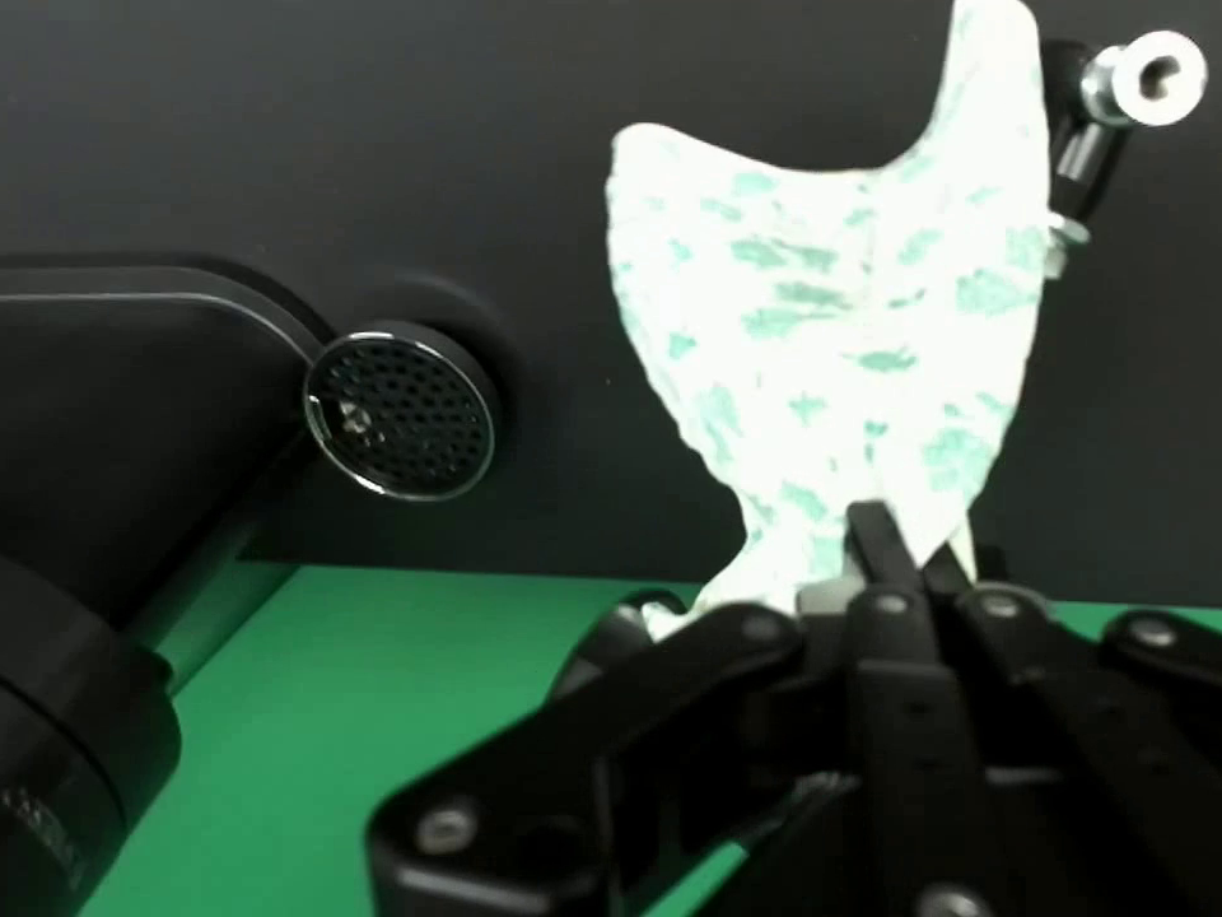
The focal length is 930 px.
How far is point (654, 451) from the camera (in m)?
0.47
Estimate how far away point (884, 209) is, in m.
0.18
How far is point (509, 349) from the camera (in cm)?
44.6
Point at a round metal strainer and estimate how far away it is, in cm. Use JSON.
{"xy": [400, 403], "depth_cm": 43.1}
